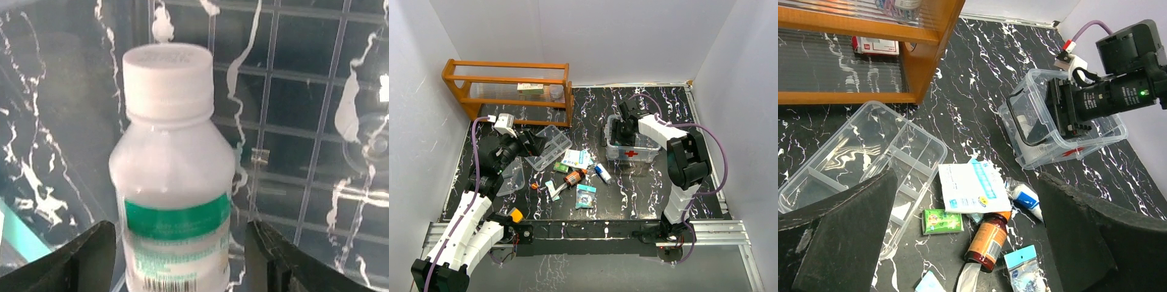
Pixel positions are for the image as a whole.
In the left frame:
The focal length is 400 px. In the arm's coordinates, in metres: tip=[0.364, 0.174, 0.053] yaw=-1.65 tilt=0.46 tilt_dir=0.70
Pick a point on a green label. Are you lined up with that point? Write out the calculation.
Green label: at (178, 221)
Where the gripper would land: (179, 227)
Error right in the picture ≈ 0.005 m
Error up in the picture ≈ 0.014 m
Picture right, in the arm's axes = (cos(yaw), sin(yaw)) = (cos(-1.65), sin(-1.65)) = (-0.079, -0.997)
Picture up, in the arm's axes = (-sin(yaw), cos(yaw)) = (0.997, -0.079)
Move = error right · picture right + error up · picture up = 0.005 · (-0.079, -0.997) + 0.014 · (0.997, -0.079) = (0.014, -0.006) m
New position = tip + move = (0.364, 0.174) + (0.014, -0.006) = (0.378, 0.168) m
Length of the move = √(0.014² + (-0.006)²) = 0.015 m
Lined up (within 0.02 m)? 0.015 < 0.02, so yes
